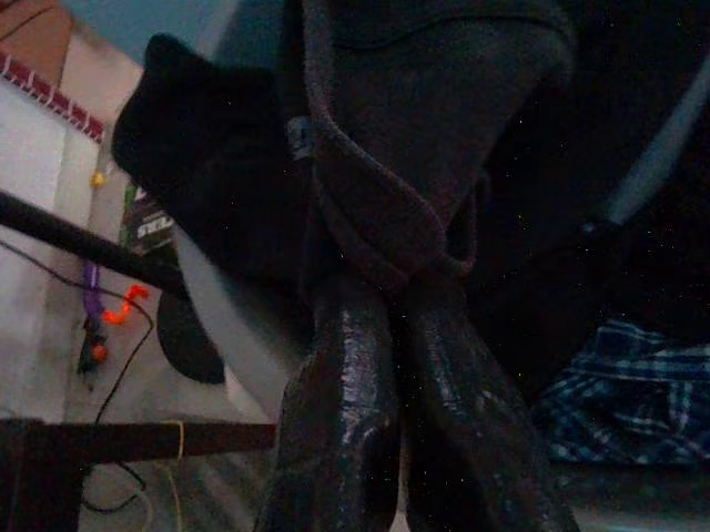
Weighing point column 509, row 89 against point column 101, row 125 for camera distance, the nearer is point column 509, row 89.
The distance from the camera to point column 426, row 514 comes out to 6.2cm.
Looking at point column 23, row 229 and point column 185, row 336, what sits nearer the lens is point column 23, row 229.
In this image, the depth of point column 44, row 483 is roughly 38.5cm.
